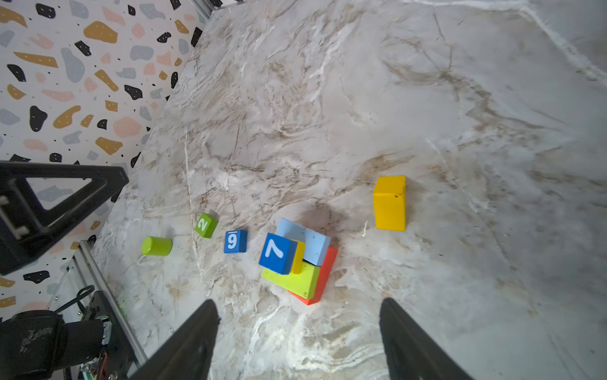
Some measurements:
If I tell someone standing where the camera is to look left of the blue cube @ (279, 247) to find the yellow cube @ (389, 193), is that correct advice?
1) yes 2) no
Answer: 2
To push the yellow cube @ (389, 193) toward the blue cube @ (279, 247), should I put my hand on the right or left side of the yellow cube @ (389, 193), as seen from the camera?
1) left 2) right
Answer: 2
